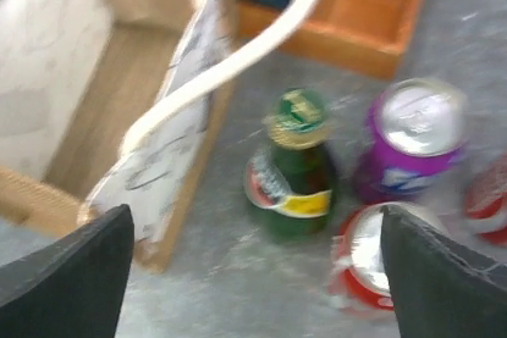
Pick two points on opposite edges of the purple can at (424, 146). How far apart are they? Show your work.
True span ~ 5.9 cm
Endpoints: (371, 134), (462, 155)
Span in pixels = sqrt((462 - 371)**2 + (155 - 134)**2) = 93 px
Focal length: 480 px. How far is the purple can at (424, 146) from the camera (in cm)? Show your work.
Depth = focal length * true span / span in pixels = 480 * 5.9 / 93 = 30.5 cm
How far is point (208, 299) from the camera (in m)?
0.368
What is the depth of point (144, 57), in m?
0.444
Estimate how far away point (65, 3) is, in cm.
36.0
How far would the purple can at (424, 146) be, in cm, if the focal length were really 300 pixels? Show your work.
Depth = focal length * true span / span in pixels = 300 * 5.9 / 93 = 19.0 cm
